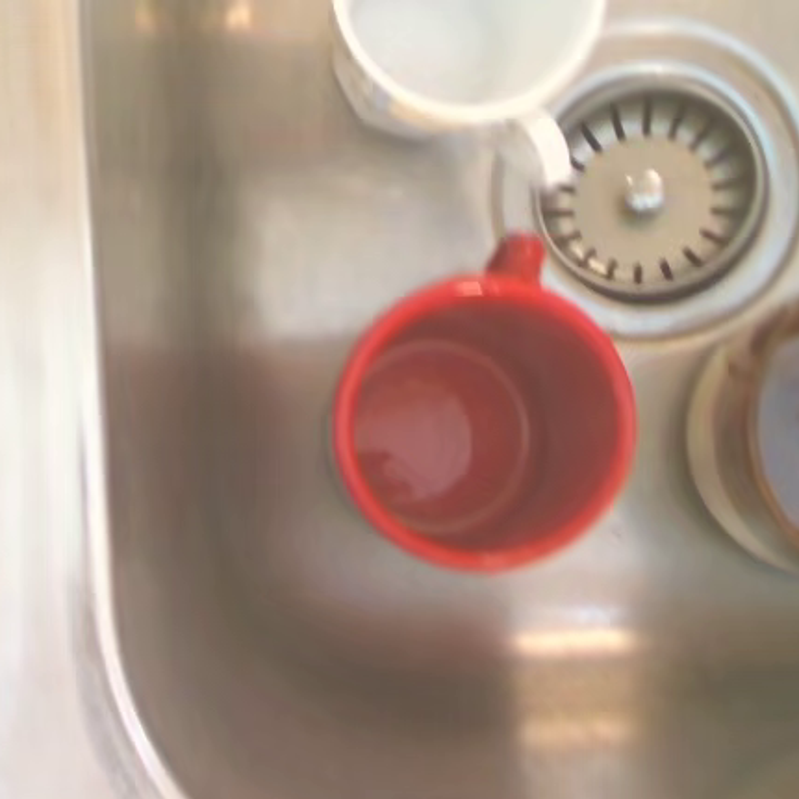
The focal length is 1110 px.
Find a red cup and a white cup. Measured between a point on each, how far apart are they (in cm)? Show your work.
Red cup: pixel (486, 442), depth: about 42.0 cm
White cup: pixel (466, 60), depth: about 40.0 cm
Gap in the image plane: about 13.7 cm
Depth gap = 42.0 - 40.0 = 2.0 cm
Straight-line distance = sqrt(gap in the image plane^2 + depth gap^2) = sqrt(13.7^2 + 2.0^2) = 13.8 cm
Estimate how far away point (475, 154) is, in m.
0.42
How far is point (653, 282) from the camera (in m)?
0.42
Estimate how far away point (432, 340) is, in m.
0.41
